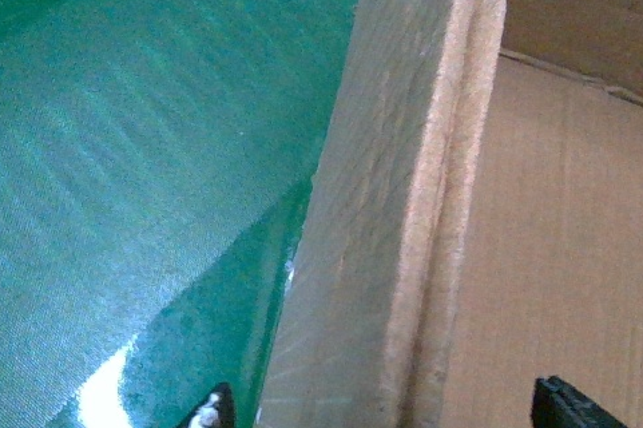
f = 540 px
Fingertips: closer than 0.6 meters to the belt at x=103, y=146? Yep
